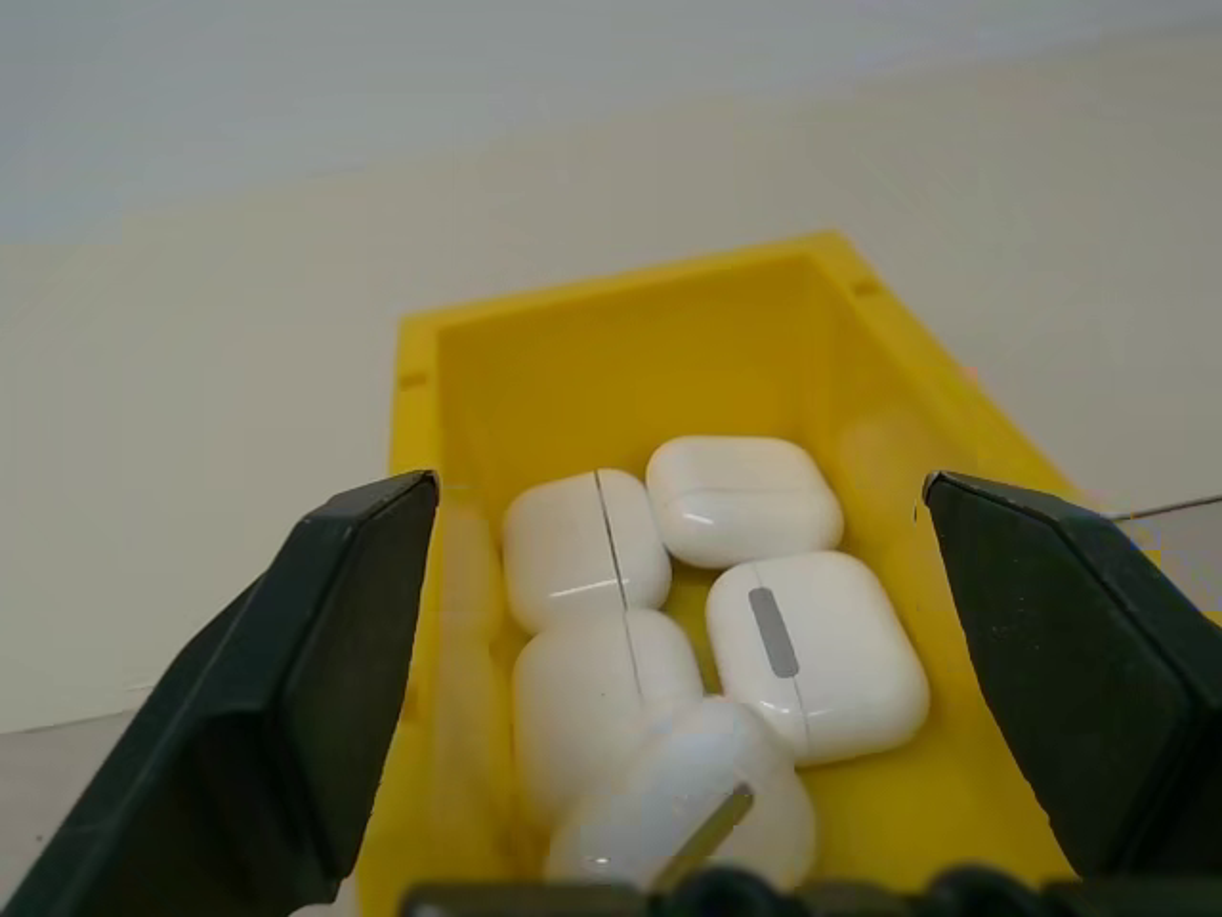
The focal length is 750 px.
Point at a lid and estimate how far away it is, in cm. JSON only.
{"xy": [273, 778], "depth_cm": 6.1}
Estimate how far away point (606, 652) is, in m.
0.169
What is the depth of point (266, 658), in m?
0.060
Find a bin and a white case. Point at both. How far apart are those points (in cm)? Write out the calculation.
Bin: at (783, 339), depth ≈ 19.2 cm
White case: at (812, 650), depth ≈ 15.8 cm
Difference in the image plane ≈ 7.1 cm
Depth difference = 19.2 - 15.8 = 3.4 cm
Straight-line distance = √(difference in the image plane² + depth difference²) = √(7.1² + 3.4²) = 7.9 cm
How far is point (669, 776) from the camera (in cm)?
13.5
